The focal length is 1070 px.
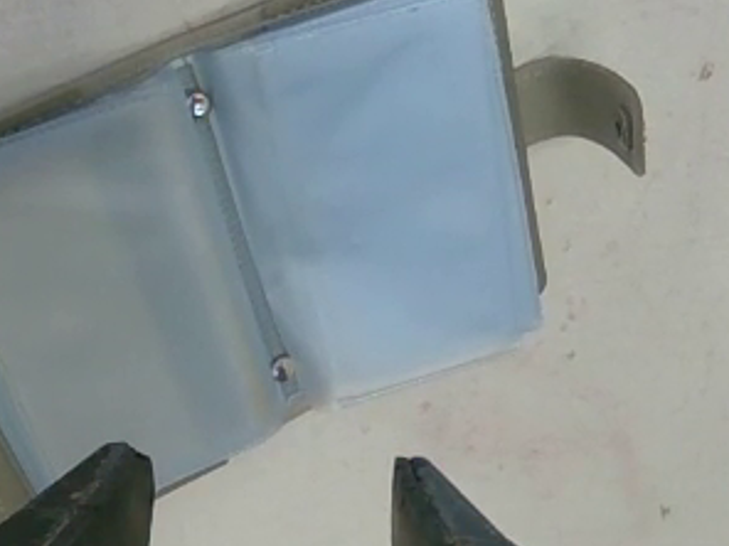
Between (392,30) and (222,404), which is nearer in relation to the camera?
(392,30)

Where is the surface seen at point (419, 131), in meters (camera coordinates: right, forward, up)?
(0.012, 0.246, 0.032)

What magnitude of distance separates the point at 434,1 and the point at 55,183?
9.0 centimetres

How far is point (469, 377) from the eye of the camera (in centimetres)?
31.0

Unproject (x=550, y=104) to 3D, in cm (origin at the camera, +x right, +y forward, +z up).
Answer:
(4.8, 28.7, 4.4)

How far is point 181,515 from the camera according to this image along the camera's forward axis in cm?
27.8

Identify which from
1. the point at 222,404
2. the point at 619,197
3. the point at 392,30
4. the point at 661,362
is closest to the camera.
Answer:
the point at 392,30

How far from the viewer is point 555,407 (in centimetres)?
33.2

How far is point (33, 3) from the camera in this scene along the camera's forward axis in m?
0.214

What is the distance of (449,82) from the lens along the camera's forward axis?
0.793 ft

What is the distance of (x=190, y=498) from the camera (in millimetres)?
278

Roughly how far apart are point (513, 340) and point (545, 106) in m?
0.062

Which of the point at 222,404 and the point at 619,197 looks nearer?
the point at 222,404

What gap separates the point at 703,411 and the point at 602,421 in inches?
1.79

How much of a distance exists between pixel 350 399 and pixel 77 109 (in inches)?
4.38

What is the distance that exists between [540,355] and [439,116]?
0.102 meters

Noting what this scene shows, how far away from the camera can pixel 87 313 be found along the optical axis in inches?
9.31

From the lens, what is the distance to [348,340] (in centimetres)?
26.6

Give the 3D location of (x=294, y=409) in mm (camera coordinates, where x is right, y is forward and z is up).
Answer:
(-19, 276, -36)

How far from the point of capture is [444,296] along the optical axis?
0.266 meters

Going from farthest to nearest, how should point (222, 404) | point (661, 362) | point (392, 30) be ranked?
1. point (661, 362)
2. point (222, 404)
3. point (392, 30)

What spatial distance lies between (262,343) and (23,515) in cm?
15.0

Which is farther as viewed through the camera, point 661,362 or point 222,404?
point 661,362
